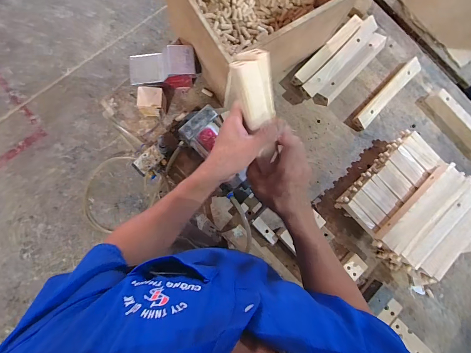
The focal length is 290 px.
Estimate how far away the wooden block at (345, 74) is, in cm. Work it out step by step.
Endpoints: (384, 35), (318, 104)
Physical span ≈ 26.0 cm
Apparent span = √((384 − 318)² + (104 − 35)²) = 95 px
Distance = focal length × physical span ÷ apparent span = 290 × 26.0 ÷ 95 = 79.4 cm
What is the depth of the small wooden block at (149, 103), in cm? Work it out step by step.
Endpoints: (151, 86), (151, 117)
Physical span ≈ 7.4 cm
Apparent span = 117 − 86 = 31 px
Distance = focal length × physical span ÷ apparent span = 290 × 7.4 ÷ 31 = 69.2 cm
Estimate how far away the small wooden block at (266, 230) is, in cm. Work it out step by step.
Endpoints: (253, 219), (275, 243)
Physical span ≈ 7.9 cm
Apparent span = √((275 − 253)² + (243 − 219)²) = 33 px
Distance = focal length × physical span ÷ apparent span = 290 × 7.9 ÷ 33 = 69.4 cm
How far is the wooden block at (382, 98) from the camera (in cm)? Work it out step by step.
Endpoints: (418, 60), (354, 128)
Physical span ≈ 25.8 cm
Apparent span = √((418 − 354)² + (128 − 60)²) = 93 px
Distance = focal length × physical span ÷ apparent span = 290 × 25.8 ÷ 93 = 80.5 cm
